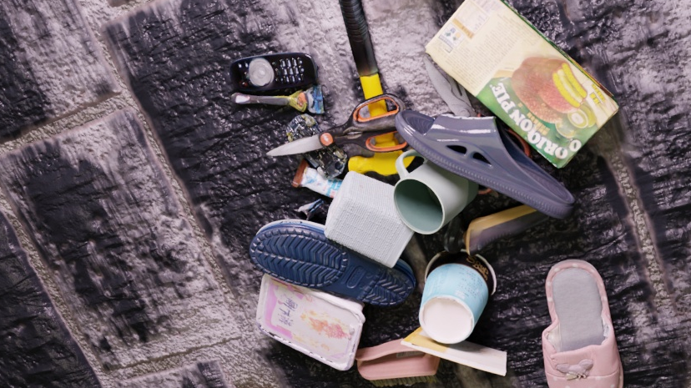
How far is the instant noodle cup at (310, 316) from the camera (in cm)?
120.1
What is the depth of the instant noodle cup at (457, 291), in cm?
111.4
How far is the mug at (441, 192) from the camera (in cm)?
105.4
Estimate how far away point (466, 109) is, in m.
1.057
